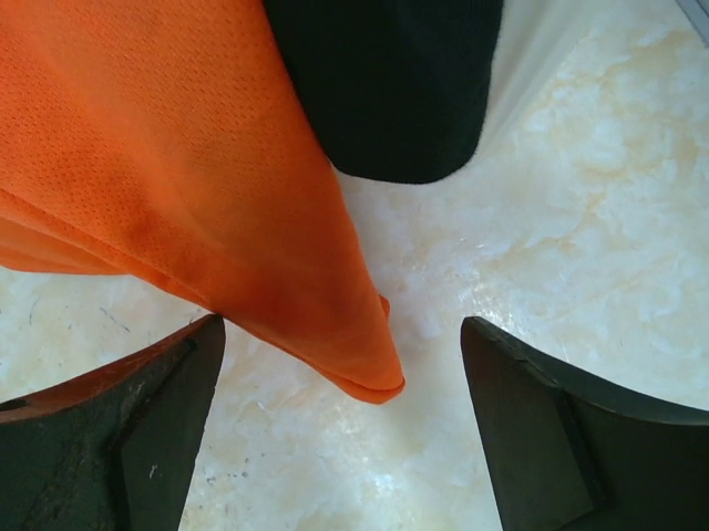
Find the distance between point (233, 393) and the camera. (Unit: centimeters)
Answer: Maybe 24.8 cm.
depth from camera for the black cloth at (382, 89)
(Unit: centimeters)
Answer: Somewhere near 7.1 cm.
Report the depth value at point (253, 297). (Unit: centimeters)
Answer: Looks like 13.3 cm.
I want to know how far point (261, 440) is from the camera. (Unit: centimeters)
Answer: Close to 24.3 cm.
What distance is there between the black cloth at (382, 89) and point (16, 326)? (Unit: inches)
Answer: About 11.7 in apart.
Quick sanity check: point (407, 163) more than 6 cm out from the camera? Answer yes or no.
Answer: Yes
